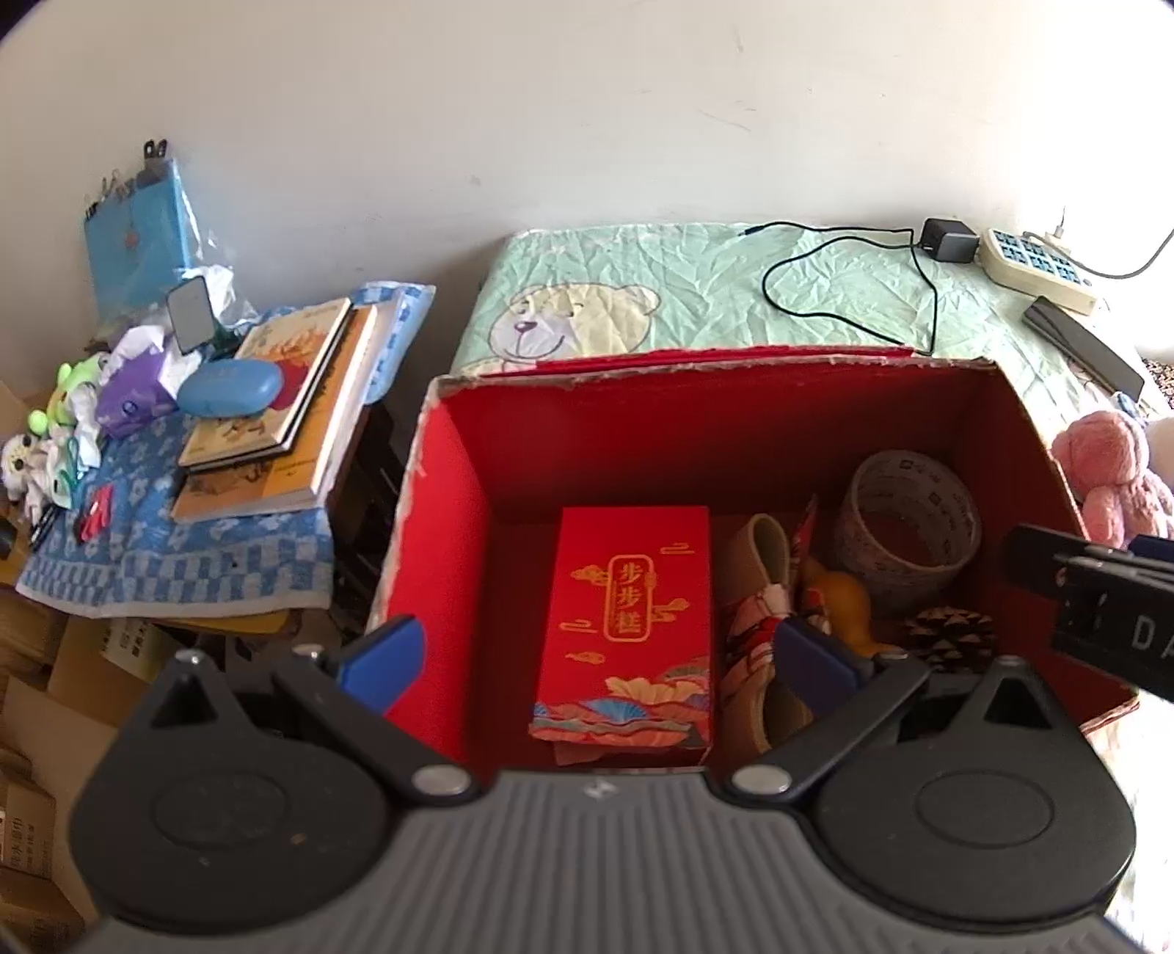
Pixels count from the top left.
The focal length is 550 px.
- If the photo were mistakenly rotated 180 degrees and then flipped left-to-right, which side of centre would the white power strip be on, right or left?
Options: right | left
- right
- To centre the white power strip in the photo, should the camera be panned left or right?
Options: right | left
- right
